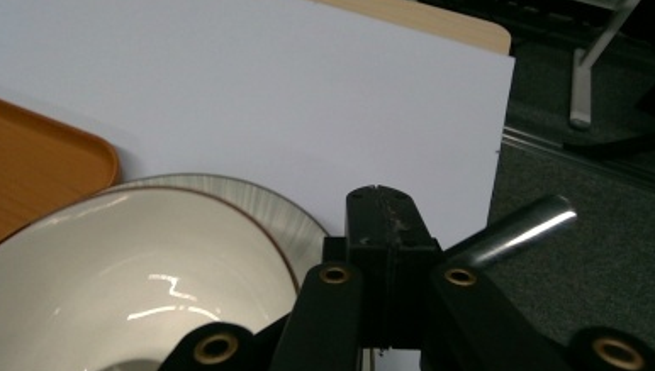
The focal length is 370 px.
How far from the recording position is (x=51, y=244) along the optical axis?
0.13 m

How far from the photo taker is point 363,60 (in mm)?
321

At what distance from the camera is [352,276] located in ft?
0.24

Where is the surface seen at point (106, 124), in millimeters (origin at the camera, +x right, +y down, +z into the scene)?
(-154, -42, 260)

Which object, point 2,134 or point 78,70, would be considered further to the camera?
point 78,70

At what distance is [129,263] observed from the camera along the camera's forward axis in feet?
0.49

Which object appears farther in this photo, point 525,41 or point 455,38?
point 525,41

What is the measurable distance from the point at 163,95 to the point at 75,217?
0.17 meters

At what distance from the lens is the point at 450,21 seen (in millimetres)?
408

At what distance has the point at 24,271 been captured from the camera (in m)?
0.13

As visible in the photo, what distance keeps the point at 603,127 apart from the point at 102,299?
5.529ft

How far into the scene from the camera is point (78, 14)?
13.25 inches

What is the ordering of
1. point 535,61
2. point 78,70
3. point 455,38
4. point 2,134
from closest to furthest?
point 2,134, point 78,70, point 455,38, point 535,61

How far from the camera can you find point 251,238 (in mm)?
138

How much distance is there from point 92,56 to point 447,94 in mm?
290

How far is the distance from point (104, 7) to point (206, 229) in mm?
314

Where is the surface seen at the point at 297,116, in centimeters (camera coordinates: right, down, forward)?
(-2.2, -5.1, 27.3)

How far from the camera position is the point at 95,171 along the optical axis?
0.23 meters

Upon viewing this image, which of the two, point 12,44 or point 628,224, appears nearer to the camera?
point 12,44

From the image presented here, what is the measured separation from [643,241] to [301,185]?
129.4cm

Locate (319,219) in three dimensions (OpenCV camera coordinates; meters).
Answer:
(-0.004, 0.020, 0.222)

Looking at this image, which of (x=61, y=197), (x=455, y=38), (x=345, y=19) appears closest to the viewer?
(x=61, y=197)

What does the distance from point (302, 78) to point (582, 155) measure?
1.34 metres
